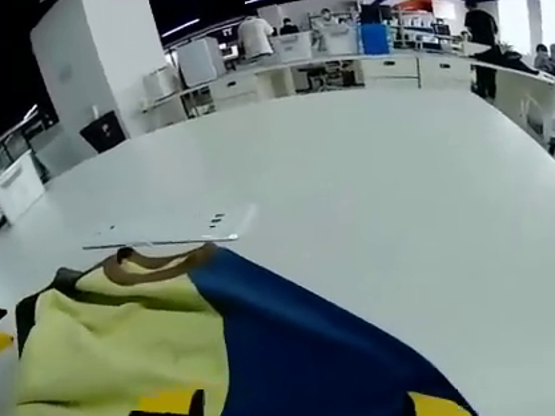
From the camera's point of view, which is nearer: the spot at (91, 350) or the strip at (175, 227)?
The spot at (91, 350)
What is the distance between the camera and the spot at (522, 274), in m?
0.161 m
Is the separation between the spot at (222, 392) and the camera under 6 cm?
No
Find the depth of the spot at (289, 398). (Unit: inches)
5.3 in
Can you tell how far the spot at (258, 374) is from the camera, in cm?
15.3 cm
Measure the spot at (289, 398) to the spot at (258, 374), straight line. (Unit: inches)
1.1 in
